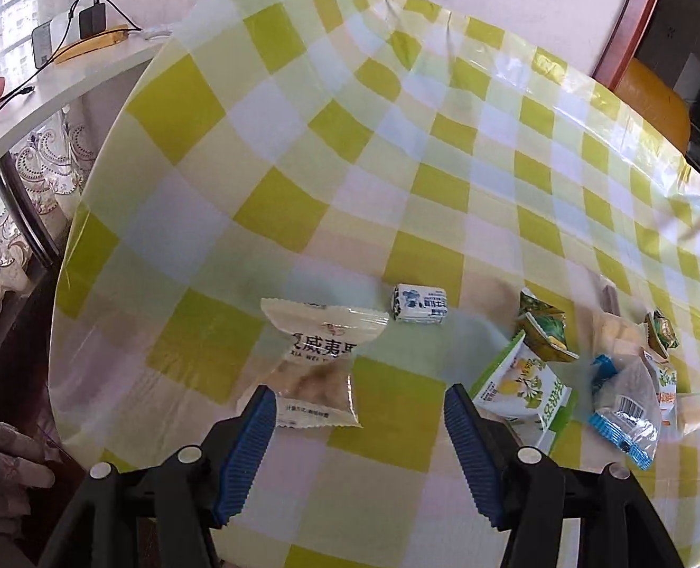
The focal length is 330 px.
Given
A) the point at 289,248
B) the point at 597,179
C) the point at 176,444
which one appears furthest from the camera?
the point at 597,179

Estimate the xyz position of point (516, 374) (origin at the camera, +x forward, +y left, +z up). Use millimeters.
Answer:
(164, -96, -51)

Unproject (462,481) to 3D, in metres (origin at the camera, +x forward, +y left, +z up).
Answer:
(0.145, -0.061, -0.106)

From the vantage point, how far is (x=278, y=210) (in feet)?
0.753

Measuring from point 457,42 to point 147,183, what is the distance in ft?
1.459

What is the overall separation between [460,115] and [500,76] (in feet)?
0.371

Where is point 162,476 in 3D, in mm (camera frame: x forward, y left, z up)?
(60, 47, -46)

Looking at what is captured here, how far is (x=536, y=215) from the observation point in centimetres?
30.6

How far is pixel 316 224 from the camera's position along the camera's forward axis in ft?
0.779

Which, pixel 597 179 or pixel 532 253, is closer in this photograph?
pixel 532 253

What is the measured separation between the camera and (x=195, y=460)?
6.7 centimetres

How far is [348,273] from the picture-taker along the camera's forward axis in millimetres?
218

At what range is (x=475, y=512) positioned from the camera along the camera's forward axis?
0.134 metres

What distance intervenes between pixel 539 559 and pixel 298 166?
0.267 metres

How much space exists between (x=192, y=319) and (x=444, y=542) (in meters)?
0.189

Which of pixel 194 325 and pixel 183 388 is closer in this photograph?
pixel 183 388

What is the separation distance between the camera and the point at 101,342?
147 mm

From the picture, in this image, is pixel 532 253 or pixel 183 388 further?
pixel 532 253

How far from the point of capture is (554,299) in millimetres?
237

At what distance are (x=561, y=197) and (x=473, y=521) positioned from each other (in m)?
0.374

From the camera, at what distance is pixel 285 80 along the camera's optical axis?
0.749 feet

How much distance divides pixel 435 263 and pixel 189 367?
0.181 meters

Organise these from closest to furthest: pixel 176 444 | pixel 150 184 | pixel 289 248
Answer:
1. pixel 176 444
2. pixel 150 184
3. pixel 289 248
